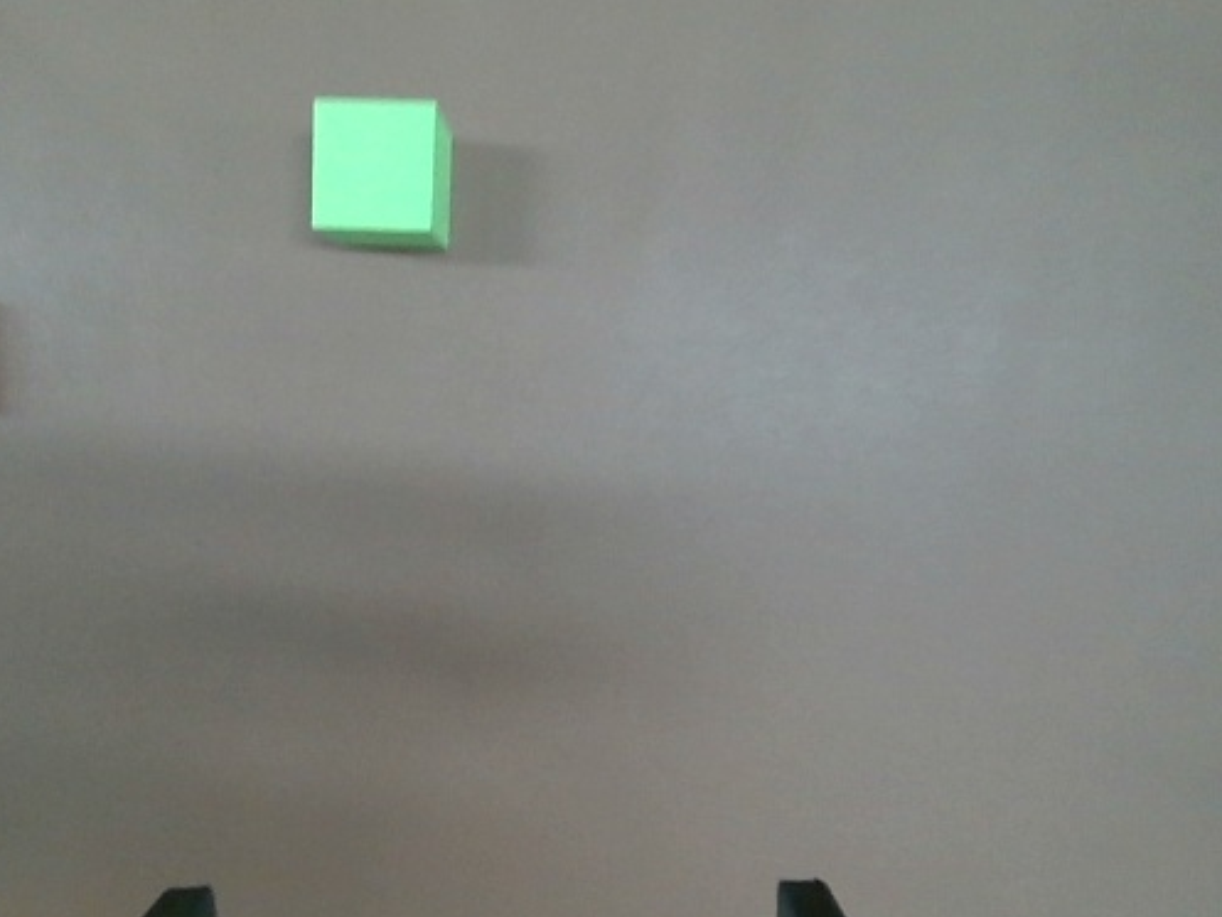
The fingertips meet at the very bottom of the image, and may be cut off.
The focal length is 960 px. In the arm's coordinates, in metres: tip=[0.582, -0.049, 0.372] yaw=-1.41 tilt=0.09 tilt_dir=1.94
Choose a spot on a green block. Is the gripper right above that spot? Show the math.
Green block: pixel (379, 151)
Going straight down, the gripper lands at: (598, 563)
Error right in the image ≈ -0.100 m
Error up in the image ≈ 0.211 m
Image right, in the arm's axes = (cos(yaw), sin(yaw)) = (cos(-1.41), sin(-1.41)) = (0.160, -0.987)
Image up, in the arm's axes = (-sin(yaw), cos(yaw)) = (0.987, 0.160)
Move = error right * image right + error up * image up = -0.100 * (0.160, -0.987) + 0.211 * (0.987, 0.160) = (0.192, 0.132) m
Target = tip + move = (0.582, -0.049) + (0.192, 0.132) = (0.774, 0.083) m
Length of the move = sqrt(0.192^2 + 0.132^2) = 0.233 m
Lined up (within 0.02 m)? 0.233 >= 0.02, so no
